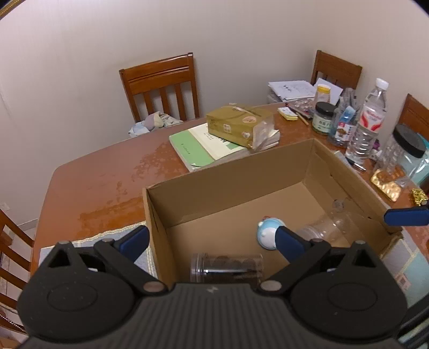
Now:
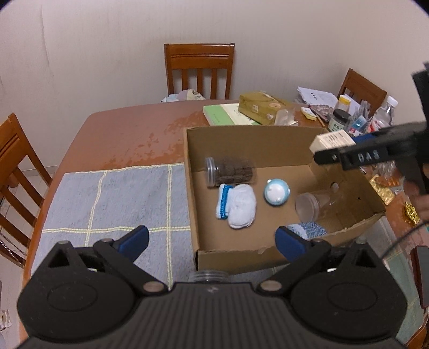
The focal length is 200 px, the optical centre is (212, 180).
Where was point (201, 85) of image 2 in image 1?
[167, 104]
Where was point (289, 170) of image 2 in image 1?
[281, 195]
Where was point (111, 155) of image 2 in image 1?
[81, 219]
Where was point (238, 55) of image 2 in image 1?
[199, 63]
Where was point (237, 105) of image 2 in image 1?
[206, 125]
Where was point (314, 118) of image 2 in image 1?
[295, 118]
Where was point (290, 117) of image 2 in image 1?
[270, 127]
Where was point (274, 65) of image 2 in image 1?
[239, 64]
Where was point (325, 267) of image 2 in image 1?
on the gripper
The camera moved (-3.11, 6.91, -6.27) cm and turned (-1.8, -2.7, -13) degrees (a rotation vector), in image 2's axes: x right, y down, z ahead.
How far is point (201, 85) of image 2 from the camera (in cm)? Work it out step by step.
In image 1: (167, 104)
Lens distortion: too large to triangulate
Estimated depth ≈ 106.7 cm
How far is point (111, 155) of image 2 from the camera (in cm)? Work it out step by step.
In image 1: (81, 219)
Lens distortion: too large to triangulate
Estimated depth ≈ 43.2 cm
